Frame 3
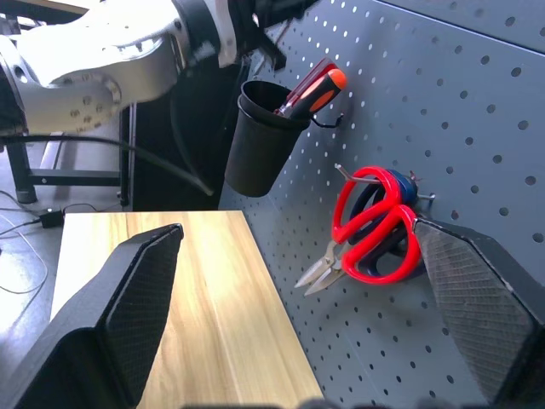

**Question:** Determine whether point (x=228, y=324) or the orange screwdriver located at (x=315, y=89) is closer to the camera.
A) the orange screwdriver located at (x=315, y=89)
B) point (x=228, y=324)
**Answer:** A)

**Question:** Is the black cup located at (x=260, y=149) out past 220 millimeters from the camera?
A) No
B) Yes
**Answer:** B)

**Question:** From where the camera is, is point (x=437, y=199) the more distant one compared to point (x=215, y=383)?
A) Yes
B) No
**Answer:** B)

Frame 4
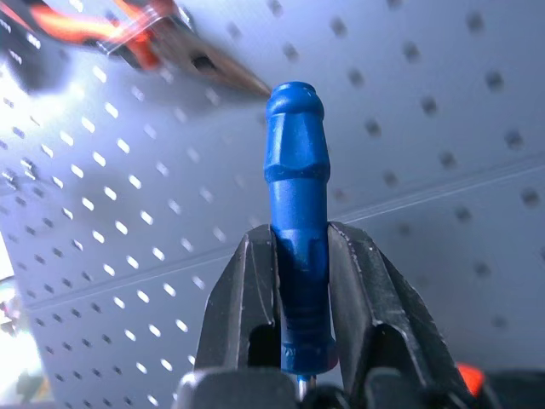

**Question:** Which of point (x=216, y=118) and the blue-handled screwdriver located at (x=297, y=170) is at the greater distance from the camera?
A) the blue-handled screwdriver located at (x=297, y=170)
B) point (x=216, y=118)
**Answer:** B)

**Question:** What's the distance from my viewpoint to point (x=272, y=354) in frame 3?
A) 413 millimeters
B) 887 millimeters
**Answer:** A)

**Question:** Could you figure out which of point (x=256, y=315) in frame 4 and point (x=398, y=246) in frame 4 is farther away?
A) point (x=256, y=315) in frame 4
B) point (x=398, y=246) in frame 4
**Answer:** B)

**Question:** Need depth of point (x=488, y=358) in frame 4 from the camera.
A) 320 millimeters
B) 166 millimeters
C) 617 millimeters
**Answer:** B)

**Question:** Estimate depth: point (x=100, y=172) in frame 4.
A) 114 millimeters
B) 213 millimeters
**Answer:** B)

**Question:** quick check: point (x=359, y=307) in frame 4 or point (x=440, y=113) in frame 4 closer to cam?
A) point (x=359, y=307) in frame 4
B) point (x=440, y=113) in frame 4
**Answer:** A)

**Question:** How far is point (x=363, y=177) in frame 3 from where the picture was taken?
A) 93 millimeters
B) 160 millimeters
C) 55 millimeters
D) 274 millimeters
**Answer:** D)

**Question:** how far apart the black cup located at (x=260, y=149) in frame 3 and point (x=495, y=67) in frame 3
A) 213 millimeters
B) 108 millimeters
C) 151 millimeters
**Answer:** A)

